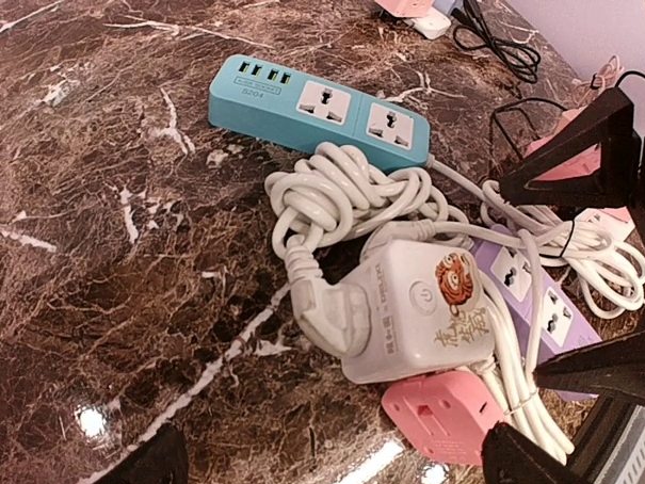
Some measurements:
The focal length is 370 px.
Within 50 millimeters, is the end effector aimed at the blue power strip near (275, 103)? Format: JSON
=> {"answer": false}
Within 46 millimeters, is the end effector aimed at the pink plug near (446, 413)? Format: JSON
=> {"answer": false}
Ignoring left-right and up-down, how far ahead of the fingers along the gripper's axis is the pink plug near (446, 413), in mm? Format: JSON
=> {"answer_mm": 53}
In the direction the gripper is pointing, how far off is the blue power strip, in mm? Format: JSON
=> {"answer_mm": 184}
